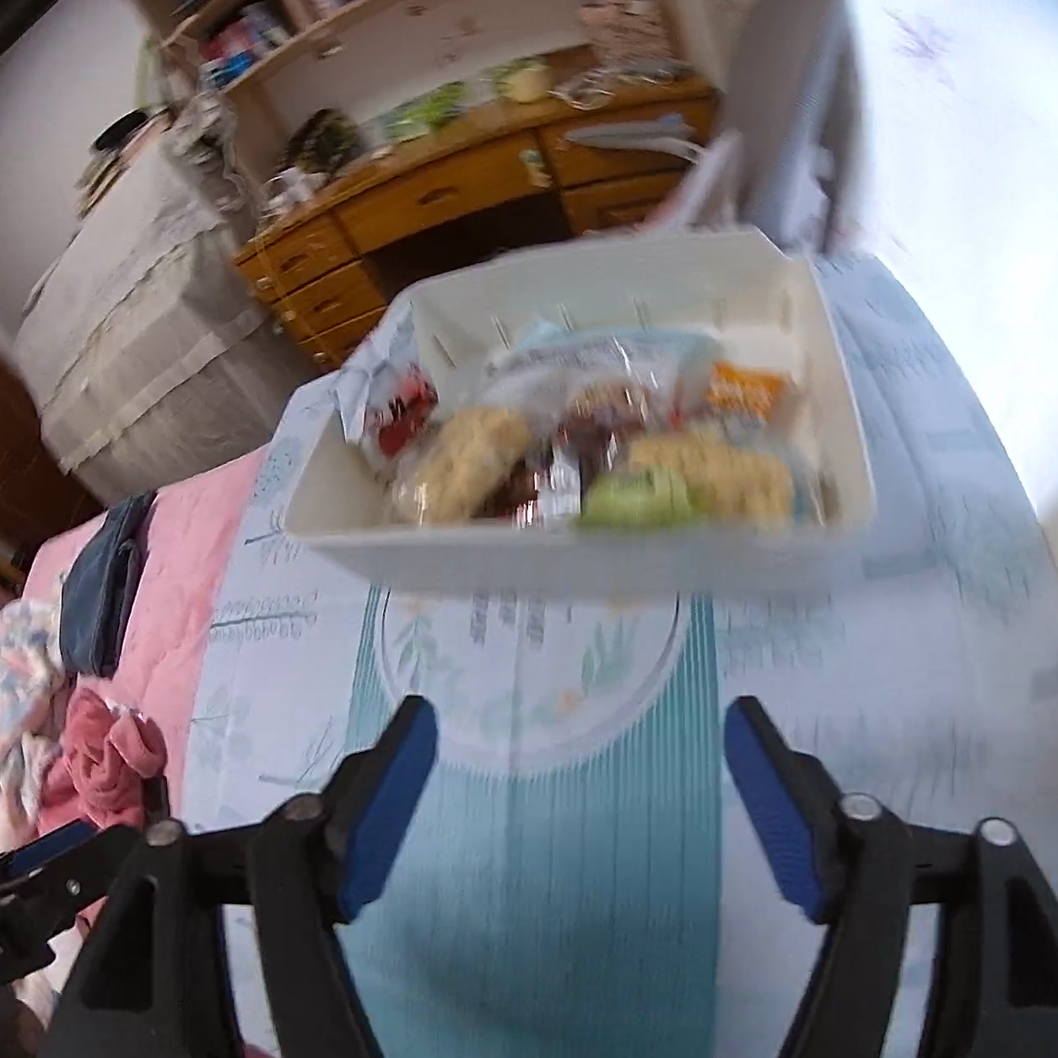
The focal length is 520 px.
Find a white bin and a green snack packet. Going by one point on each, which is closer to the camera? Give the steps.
White bin: pixel (730, 285), depth ~ 33.5 cm
Green snack packet: pixel (641, 499), depth ~ 17.7 cm
Comparison: 17.7 < 33.5
Answer: green snack packet
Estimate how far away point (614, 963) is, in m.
0.20
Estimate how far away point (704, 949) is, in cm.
19.7
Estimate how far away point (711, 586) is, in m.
0.26
